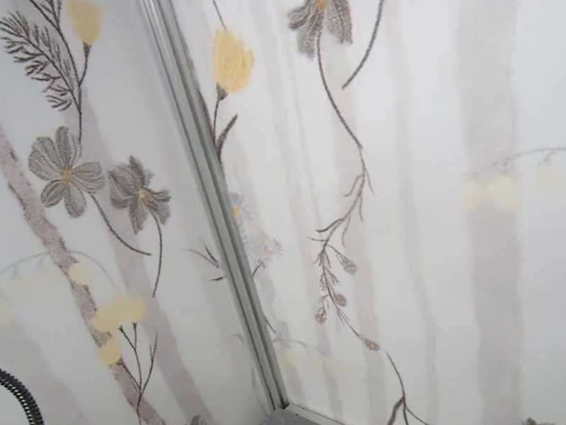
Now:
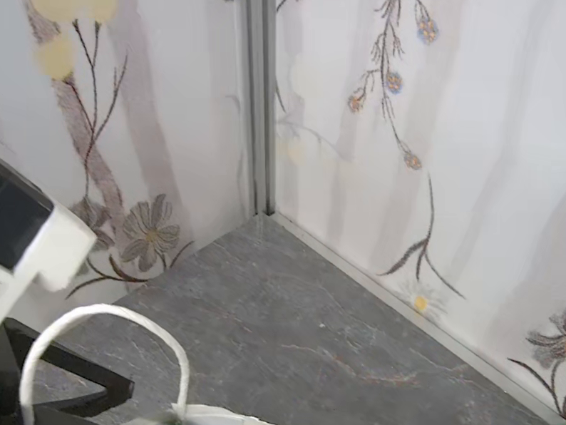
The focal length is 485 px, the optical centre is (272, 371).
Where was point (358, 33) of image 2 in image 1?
[308, 277]
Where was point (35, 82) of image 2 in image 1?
[98, 370]
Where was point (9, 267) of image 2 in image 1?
out of view
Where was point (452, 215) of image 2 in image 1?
[413, 376]
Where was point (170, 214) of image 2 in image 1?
out of view
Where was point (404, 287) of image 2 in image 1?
out of view
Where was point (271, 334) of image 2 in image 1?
out of view
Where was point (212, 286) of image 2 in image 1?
out of view
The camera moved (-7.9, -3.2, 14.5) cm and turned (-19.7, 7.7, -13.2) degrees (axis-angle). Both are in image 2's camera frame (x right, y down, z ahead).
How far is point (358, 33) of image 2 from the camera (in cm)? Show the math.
Same point in image 1: (308, 277)
Lens distortion: small, but non-square pixels can throw off triangulation
Depth by eye ~ 54.6 cm
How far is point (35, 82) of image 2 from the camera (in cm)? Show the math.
Same point in image 1: (98, 370)
Lens distortion: small, but non-square pixels can throw off triangulation
Depth by eye ~ 50.0 cm
